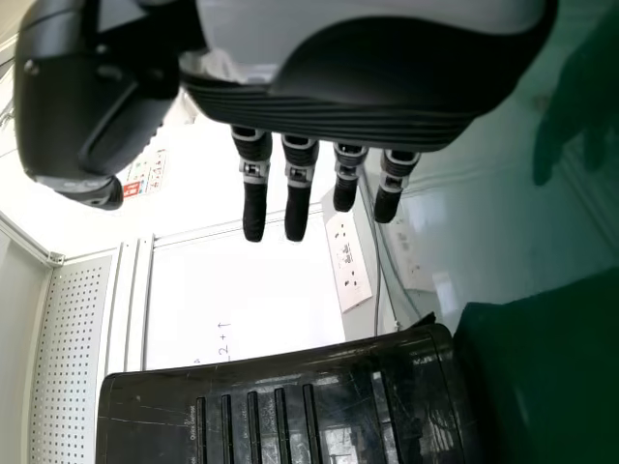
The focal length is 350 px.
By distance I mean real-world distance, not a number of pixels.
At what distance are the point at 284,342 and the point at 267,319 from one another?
0.08 meters

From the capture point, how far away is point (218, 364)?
0.759 ft

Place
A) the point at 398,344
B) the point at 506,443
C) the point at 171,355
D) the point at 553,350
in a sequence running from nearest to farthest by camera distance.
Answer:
the point at 553,350 → the point at 506,443 → the point at 398,344 → the point at 171,355

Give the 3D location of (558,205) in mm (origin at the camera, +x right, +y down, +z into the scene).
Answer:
(78, -1, 101)

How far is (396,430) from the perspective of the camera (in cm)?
18.5

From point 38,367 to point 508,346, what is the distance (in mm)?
1277

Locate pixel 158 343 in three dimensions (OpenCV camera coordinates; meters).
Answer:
(-0.441, 0.363, 0.850)

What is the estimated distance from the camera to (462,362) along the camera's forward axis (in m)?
0.20

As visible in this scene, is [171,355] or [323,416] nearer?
[323,416]

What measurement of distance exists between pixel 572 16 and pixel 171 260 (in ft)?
3.63

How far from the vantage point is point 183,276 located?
977 mm

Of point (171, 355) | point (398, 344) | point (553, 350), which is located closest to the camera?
point (553, 350)

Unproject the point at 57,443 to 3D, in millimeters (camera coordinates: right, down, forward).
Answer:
(-741, 657, 666)

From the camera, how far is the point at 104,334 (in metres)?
0.88

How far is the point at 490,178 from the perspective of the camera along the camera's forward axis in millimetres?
152

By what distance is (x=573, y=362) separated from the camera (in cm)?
9.8

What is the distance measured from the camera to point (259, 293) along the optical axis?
0.90m

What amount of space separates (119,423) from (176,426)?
1.98 inches

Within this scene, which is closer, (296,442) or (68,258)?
(296,442)

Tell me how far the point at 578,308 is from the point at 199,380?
0.760 feet

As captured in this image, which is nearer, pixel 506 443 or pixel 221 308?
pixel 506 443

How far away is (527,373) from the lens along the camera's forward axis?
13.6 centimetres

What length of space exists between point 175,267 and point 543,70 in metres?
1.06
